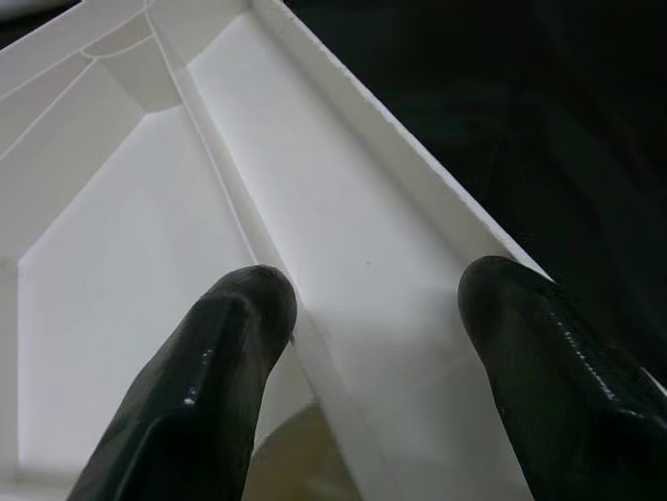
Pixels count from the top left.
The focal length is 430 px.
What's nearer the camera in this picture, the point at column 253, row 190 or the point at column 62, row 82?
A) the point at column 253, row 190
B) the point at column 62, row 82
A) the point at column 253, row 190
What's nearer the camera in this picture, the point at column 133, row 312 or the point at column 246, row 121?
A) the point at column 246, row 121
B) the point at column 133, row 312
B) the point at column 133, row 312
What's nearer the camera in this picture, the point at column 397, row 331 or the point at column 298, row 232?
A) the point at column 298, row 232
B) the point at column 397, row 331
B) the point at column 397, row 331
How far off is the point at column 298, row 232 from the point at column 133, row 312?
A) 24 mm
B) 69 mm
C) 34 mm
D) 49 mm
B) 69 mm
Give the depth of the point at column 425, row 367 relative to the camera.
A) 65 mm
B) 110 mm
B) 110 mm
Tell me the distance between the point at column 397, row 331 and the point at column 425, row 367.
13 mm
